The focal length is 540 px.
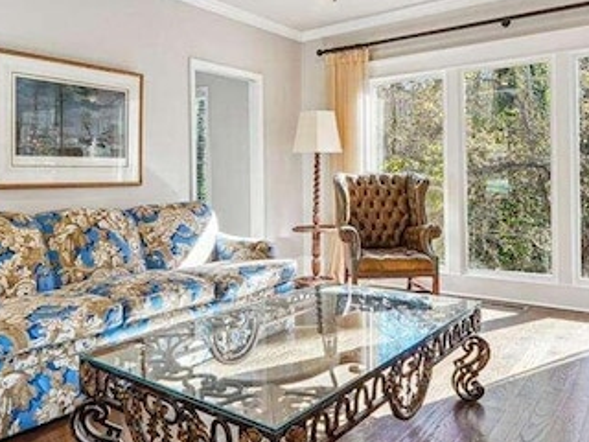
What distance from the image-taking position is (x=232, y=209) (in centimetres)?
613

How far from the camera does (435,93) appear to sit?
4.77 m

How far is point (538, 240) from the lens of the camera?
4367 mm

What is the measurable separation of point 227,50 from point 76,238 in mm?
2237

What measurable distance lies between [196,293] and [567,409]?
188 centimetres

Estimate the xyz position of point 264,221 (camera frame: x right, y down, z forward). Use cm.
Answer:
(-28, 0, 506)

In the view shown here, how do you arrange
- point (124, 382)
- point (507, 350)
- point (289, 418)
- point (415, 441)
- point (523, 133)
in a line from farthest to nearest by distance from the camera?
point (523, 133)
point (507, 350)
point (415, 441)
point (124, 382)
point (289, 418)

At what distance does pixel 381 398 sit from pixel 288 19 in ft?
13.2

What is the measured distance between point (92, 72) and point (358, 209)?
2.28 metres

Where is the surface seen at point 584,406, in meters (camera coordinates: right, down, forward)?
(1.32, 0.83, 2.49)

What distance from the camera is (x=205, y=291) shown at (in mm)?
3013

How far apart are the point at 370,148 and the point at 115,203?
243 cm

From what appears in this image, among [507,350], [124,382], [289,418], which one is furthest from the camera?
[507,350]

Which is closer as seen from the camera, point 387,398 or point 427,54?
point 387,398

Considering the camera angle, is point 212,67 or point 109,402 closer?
point 109,402

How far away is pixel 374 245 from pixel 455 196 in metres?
0.88

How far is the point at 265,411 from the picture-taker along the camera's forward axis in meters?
1.45

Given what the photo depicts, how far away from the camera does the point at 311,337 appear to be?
2152 millimetres

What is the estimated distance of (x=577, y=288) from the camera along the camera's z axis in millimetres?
4159

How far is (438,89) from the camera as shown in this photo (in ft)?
15.6

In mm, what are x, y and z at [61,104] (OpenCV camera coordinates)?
(-1479, -750, 3384)

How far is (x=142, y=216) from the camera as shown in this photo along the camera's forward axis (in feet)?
12.0

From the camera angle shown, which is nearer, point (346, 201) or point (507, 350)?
point (507, 350)
